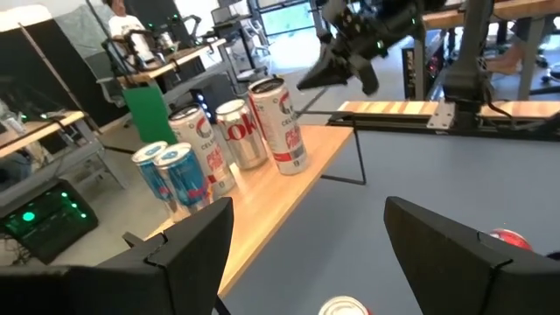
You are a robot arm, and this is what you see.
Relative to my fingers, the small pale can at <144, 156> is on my left.
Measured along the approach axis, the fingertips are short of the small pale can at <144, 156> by 10.0 in.
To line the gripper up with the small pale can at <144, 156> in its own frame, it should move 7.6 in to the left and 2.6 in down.
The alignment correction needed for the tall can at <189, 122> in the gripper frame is 5.7 in to the left and 1.3 in down.
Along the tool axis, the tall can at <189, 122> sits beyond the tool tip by 11.9 in.
